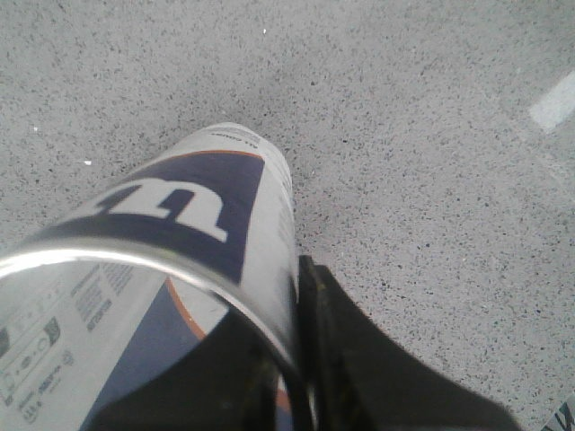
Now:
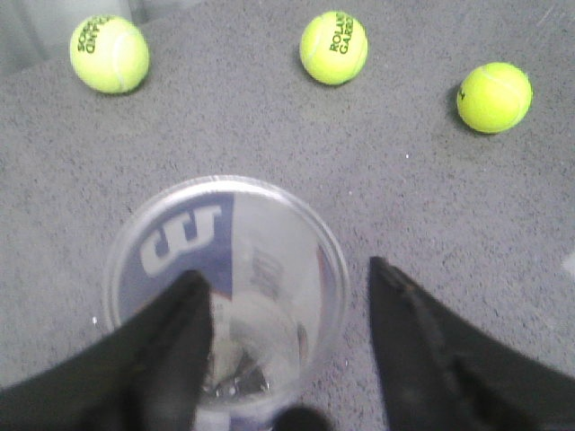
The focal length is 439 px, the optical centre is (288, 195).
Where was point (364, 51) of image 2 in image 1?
out of view
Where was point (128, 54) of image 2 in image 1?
out of view
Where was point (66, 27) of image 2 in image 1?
out of view
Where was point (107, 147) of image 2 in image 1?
out of view
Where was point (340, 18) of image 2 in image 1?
out of view
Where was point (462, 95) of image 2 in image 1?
out of view
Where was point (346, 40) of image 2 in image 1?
out of view
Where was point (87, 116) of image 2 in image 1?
out of view
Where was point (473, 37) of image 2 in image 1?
out of view
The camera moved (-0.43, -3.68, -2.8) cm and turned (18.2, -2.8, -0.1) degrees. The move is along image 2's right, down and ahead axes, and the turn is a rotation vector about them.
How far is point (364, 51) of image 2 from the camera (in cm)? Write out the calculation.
In image 1: out of view, so can't triangulate
Depth by eye ≈ 42.8 cm
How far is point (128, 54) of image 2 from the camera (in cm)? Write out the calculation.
In image 1: out of view, so can't triangulate
Depth by eye ≈ 38.3 cm
